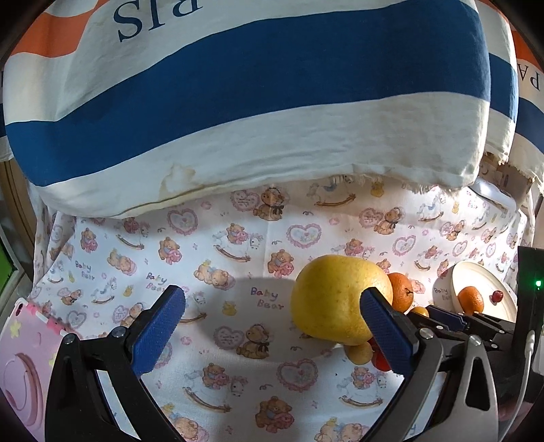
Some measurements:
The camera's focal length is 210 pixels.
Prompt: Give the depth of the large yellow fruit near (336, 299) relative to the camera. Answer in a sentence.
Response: The z-distance from the camera to the large yellow fruit near (336, 299) is 13.2cm.

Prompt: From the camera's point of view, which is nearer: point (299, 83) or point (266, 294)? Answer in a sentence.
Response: Of point (299, 83) and point (266, 294), the shallower in depth is point (299, 83).

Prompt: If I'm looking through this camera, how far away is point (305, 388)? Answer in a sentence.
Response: The z-distance from the camera to point (305, 388) is 13.6cm.

